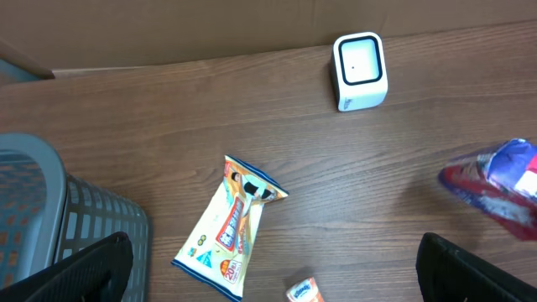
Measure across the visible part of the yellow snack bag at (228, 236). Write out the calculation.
Physical size ≈ 20.8 cm
Endpoints: (205, 282), (261, 172)
Size in the image = √((261 − 205)² + (282 − 172)²) = 123 px
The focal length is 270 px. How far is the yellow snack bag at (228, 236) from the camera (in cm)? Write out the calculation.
Depth = focal length × physical size / size in the image = 270 × 20.8 / 123 = 45.7 cm
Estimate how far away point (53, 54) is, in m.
0.628
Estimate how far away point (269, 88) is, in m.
0.584
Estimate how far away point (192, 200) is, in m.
0.528
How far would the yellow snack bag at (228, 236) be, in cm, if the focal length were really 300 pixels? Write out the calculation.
Depth = focal length × physical size / size in the image = 300 × 20.8 / 123 = 50.7 cm
